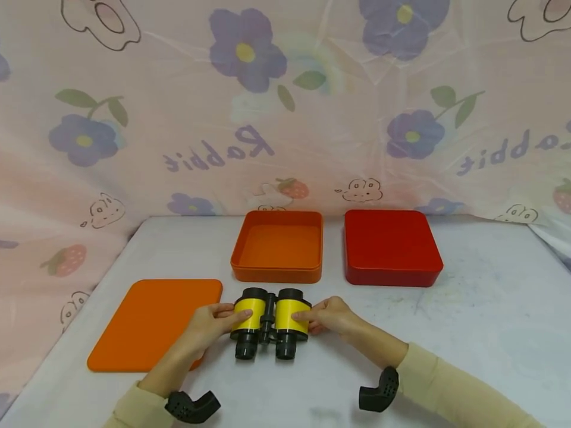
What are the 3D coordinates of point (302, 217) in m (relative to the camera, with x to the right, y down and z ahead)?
(0.040, 0.009, 0.637)

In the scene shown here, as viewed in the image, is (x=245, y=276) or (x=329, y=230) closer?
(x=245, y=276)

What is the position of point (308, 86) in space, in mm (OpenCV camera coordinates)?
(35, -220, 429)

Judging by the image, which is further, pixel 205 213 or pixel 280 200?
pixel 205 213

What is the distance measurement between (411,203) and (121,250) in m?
0.68

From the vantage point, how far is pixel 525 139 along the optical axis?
1.619ft

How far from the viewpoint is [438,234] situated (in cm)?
64.7

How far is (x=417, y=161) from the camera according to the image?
1.687ft

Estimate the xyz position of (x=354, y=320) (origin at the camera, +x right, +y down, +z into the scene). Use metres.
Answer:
(0.103, 0.177, 0.406)

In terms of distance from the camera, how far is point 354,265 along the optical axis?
1.750 feet

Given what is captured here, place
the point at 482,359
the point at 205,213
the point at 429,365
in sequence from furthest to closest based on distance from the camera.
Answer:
the point at 205,213 > the point at 482,359 > the point at 429,365

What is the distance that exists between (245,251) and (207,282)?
0.10m

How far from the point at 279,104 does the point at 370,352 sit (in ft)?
1.45

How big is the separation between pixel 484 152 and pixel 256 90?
0.45 m

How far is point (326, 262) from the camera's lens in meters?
0.60

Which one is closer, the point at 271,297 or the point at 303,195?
the point at 271,297

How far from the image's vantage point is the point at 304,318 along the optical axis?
1.494 feet

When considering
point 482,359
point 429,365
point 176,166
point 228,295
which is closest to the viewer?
point 429,365

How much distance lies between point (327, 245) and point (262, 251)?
0.15m

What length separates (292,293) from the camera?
20.20 inches

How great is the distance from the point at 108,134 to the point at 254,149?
0.28 m

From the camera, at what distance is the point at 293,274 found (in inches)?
22.53

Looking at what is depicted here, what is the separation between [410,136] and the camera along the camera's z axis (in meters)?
0.47
